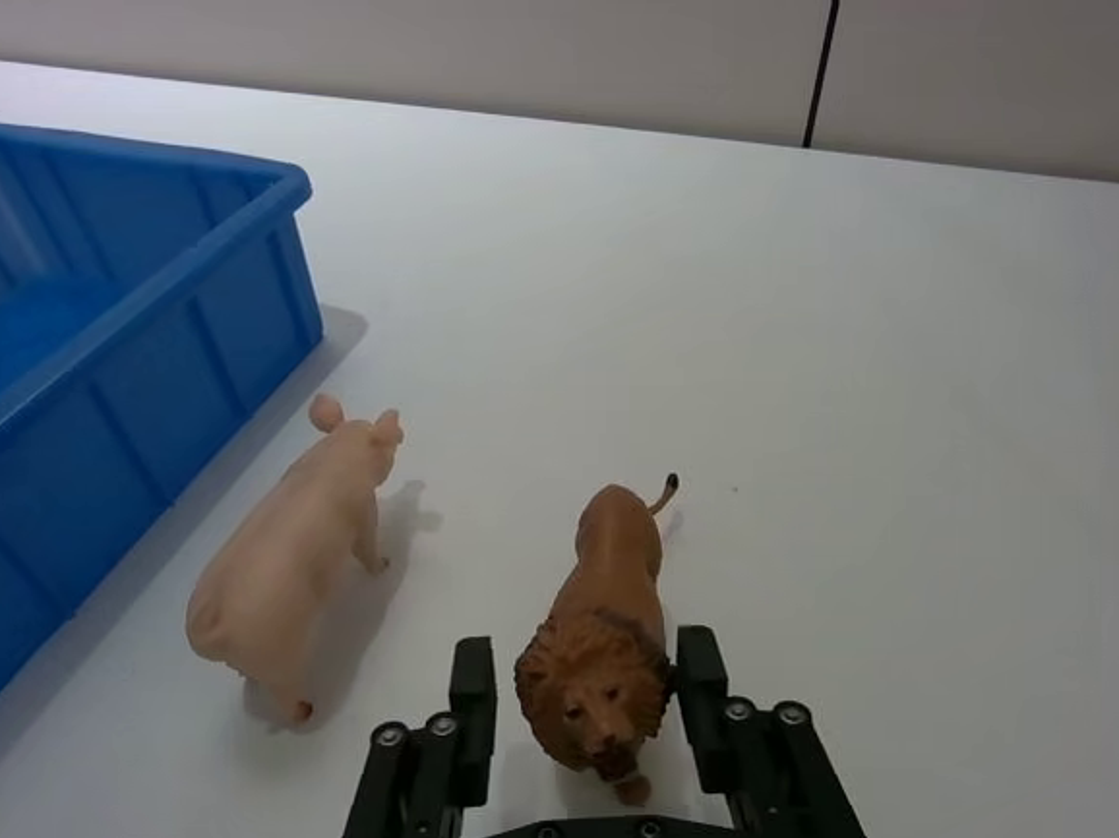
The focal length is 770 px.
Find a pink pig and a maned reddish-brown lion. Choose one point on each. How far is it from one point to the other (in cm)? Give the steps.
Pink pig: at (299, 569), depth ≈ 19.6 cm
Maned reddish-brown lion: at (610, 562), depth ≈ 17.3 cm
Offset across the image ≈ 7.9 cm
Depth offset = 19.6 - 17.3 = 2.3 cm
Straight-line distance = √(offset across the image² + depth offset²) = √(7.9² + 2.3²) = 8.2 cm
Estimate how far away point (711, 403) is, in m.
0.298
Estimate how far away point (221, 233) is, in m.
0.258
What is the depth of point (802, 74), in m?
0.435
